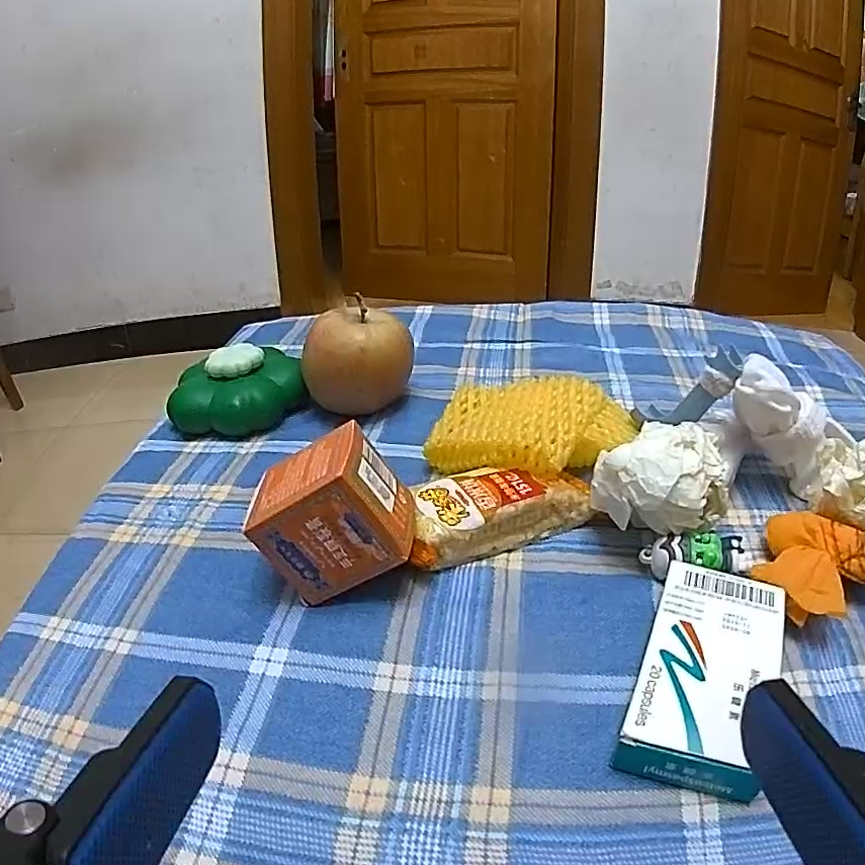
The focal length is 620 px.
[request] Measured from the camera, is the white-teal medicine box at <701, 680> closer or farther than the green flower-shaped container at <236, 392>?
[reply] Closer
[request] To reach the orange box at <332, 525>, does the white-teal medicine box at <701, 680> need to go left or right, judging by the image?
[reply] Left
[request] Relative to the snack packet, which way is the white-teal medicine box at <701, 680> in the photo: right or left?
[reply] Right
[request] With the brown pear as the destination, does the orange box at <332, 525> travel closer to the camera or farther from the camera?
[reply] Farther
